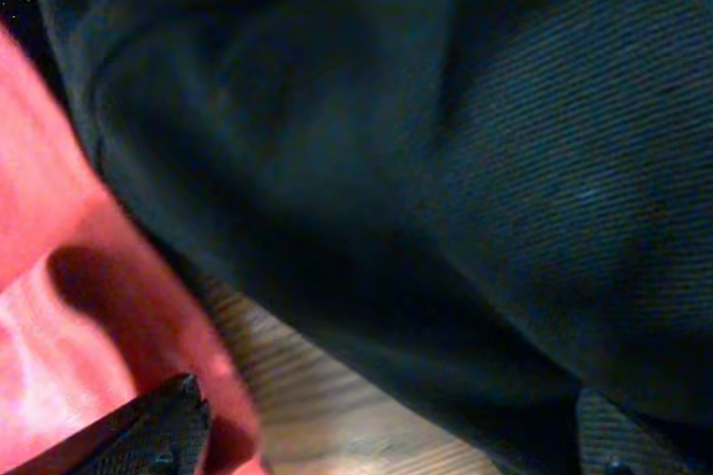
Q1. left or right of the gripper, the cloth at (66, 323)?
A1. Left.

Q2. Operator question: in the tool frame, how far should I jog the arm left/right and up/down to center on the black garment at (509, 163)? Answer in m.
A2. Right by 0.021 m; up by 0.046 m.

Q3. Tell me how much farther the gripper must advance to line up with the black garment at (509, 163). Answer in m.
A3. 0.010 m.

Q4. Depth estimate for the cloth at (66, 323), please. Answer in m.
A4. 0.117 m.

